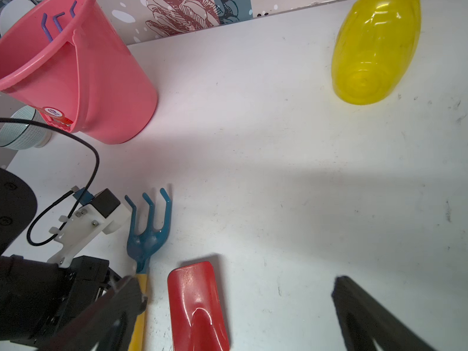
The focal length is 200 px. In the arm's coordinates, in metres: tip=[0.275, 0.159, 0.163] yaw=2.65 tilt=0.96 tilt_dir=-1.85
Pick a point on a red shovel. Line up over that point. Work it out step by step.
Red shovel: pixel (197, 320)
Going straight down, the gripper lands at: (276, 283)
Offset right in the image ≈ -0.094 m
Offset up in the image ≈ -0.038 m
Image right, in the arm's axes = (cos(yaw), sin(yaw)) = (cos(2.65), sin(2.65)) = (-0.882, 0.472)
Image up, in the arm's axes = (-sin(yaw), cos(yaw)) = (-0.472, -0.882)
Move = offset right × image right + offset up × image up = -0.094 × (-0.882, 0.472) + (-0.038) × (-0.472, -0.882) = (0.101, -0.011) m
Goal = tip + move = (0.275, 0.159) + (0.101, -0.011) = (0.376, 0.148) m
Distance to move = √(0.101² + (-0.011)²) = 0.102 m
Lined up before moving (within 0.02 m)? 0.102 ≥ 0.02, so no
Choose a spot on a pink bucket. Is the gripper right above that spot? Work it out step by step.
Pink bucket: pixel (80, 77)
Going straight down, the gripper lands at: (276, 283)
Offset right in the image ≈ -0.224 m
Offset up in the image ≈ 0.223 m
Image right, in the arm's axes = (cos(yaw), sin(yaw)) = (cos(2.65), sin(2.65)) = (-0.882, 0.472)
Image up, in the arm's axes = (-sin(yaw), cos(yaw)) = (-0.472, -0.882)
Move = offset right × image right + offset up × image up = -0.224 × (-0.882, 0.472) + 0.223 × (-0.472, -0.882) = (0.092, -0.302) m
Goal = tip + move = (0.275, 0.159) + (0.092, -0.302) = (0.367, -0.143) m
Distance to move = √(0.092² + (-0.302)²) = 0.316 m
Lined up (within 0.02 m)? 0.316 ≥ 0.02, so no
